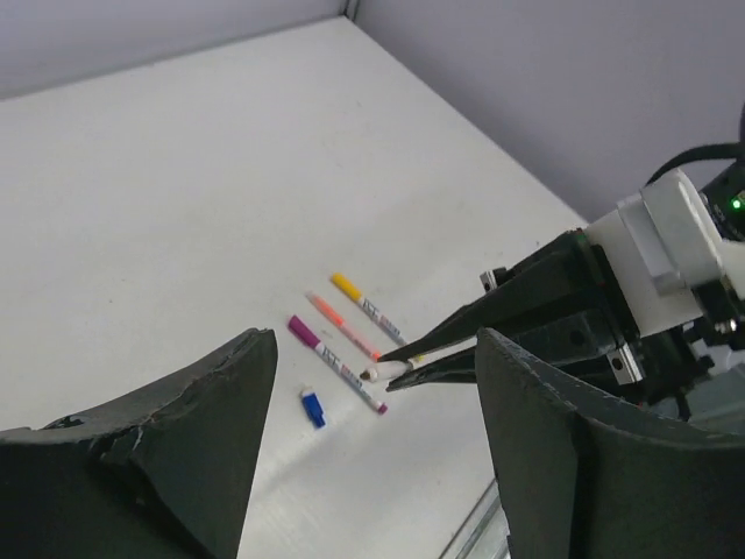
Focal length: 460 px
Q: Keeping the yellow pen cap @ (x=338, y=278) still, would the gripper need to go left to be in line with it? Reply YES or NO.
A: YES
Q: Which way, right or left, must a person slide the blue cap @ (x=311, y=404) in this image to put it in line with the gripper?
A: right
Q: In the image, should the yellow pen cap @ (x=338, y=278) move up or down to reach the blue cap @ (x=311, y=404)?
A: down
